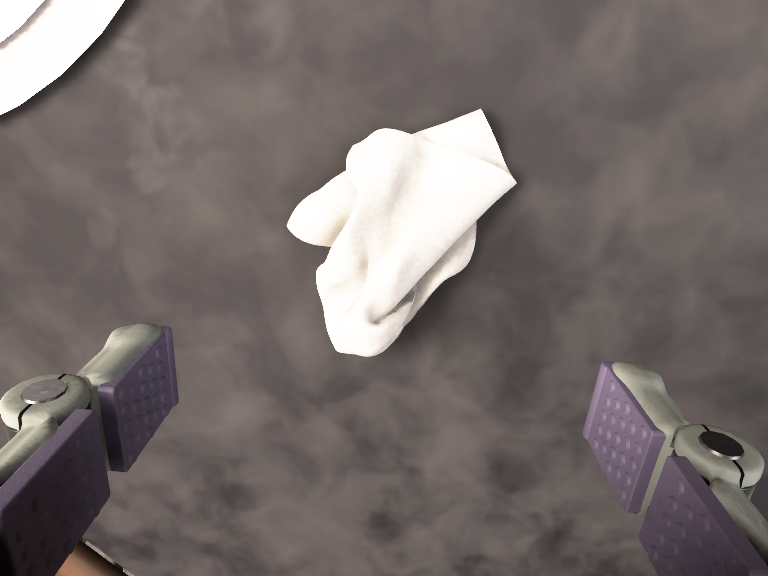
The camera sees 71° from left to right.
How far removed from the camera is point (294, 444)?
0.353 meters

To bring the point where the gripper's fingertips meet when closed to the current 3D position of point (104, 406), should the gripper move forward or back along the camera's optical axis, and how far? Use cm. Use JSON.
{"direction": "back", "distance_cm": 2.9}

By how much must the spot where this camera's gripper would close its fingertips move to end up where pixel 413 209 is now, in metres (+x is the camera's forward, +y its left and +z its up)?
(0.127, -0.015, 0.062)

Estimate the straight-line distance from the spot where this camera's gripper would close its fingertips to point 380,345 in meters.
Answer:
0.134

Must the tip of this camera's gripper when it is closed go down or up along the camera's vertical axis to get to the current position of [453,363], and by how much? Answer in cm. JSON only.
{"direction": "down", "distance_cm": 2.2}

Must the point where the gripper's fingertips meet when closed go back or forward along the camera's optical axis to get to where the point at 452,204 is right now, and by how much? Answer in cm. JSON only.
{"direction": "forward", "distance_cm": 12.1}

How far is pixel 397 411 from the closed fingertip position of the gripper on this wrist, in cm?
20.8

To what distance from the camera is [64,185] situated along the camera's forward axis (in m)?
0.294

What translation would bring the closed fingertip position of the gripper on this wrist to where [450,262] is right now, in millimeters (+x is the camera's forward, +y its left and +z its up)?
(143, -35, 37)

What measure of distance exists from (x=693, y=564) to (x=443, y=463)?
27.0cm

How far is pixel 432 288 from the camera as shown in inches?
11.11

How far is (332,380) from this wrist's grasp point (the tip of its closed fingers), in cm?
20.0

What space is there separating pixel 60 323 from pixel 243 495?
165mm

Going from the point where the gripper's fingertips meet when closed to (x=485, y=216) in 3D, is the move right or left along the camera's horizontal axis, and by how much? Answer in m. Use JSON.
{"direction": "right", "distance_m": 0.054}

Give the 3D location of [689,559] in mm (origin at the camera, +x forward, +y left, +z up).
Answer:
(92, -52, -47)

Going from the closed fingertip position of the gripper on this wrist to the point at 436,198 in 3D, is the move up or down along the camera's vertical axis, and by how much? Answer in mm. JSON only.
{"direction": "up", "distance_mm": 67}

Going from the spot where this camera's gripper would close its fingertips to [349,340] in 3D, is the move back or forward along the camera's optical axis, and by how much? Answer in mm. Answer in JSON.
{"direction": "forward", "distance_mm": 135}

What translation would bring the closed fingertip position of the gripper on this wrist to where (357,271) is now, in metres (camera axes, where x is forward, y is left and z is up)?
(0.129, 0.013, 0.032)

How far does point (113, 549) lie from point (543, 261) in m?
0.375

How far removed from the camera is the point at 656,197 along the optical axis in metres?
0.277
